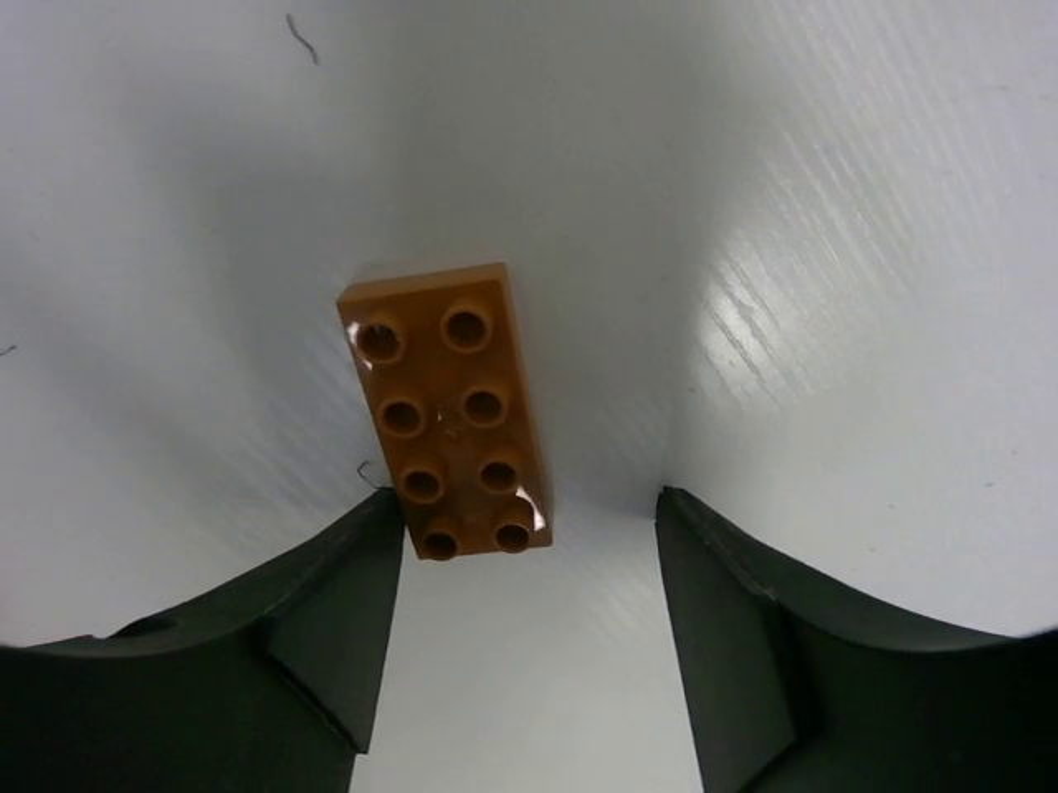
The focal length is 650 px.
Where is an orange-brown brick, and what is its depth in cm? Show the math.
Pixel: (432, 337)
Opposite edges: (376, 429), (527, 400)
Size in pixels = sqrt((527 - 376)^2 + (429 - 400)^2) = 154 px
Real size ≈ 3.0 cm
Depth = focal length * real size / size in pixels = 650 * 3.0 / 154 = 12.7 cm
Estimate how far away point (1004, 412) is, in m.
0.137
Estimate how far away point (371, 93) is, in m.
0.109
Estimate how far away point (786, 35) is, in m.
0.104
